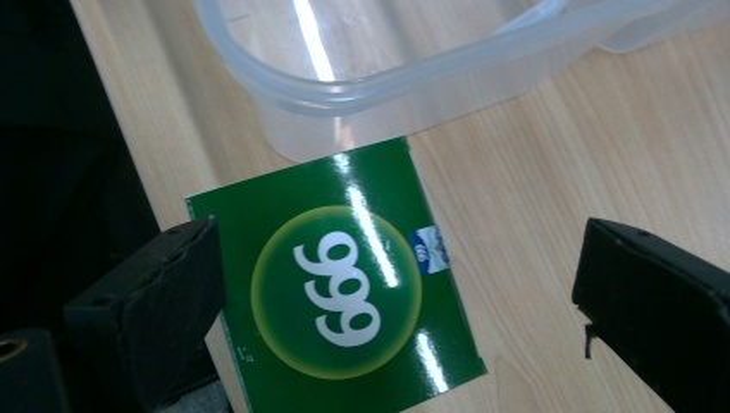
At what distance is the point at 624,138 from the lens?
0.773 ft

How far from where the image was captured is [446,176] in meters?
0.21

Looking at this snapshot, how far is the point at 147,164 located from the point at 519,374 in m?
0.23

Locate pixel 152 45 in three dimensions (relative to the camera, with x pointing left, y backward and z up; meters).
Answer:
(0.112, -0.196, 0.085)

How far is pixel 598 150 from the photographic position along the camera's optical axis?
9.10 inches

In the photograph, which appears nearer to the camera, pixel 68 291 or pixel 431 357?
pixel 431 357

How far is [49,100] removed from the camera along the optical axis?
0.680ft

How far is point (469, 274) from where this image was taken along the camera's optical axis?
20.7 centimetres

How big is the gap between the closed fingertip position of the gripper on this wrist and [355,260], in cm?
1.8

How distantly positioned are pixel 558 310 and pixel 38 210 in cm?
30.4

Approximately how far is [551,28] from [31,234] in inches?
10.98

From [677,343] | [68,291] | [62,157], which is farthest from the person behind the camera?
[68,291]

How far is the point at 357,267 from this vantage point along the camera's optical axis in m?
0.12

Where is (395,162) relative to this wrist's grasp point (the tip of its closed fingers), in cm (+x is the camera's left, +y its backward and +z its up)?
(-0.2, -1.6, 2.1)

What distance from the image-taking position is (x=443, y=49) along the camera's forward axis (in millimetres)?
223

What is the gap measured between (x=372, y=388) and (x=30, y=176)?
0.22 meters

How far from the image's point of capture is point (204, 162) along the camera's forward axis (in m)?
0.19

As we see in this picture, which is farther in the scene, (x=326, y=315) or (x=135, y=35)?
(x=135, y=35)

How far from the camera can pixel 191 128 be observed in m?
0.19

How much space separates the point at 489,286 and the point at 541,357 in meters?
0.05

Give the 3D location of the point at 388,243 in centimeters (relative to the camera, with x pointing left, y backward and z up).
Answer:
(-0.8, -12.3, -1.2)

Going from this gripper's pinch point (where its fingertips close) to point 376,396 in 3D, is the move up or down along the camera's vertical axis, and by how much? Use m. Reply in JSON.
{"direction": "down", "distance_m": 0.053}

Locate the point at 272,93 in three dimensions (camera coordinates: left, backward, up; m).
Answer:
(0.026, -0.105, 0.031)

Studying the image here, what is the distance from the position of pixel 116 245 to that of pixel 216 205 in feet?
0.62

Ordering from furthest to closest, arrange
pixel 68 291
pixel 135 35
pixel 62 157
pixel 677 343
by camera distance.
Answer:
pixel 68 291, pixel 62 157, pixel 135 35, pixel 677 343

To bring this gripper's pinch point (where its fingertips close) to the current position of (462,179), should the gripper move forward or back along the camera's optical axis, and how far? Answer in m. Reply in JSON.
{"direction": "forward", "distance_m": 0.102}

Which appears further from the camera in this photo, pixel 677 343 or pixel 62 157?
pixel 62 157
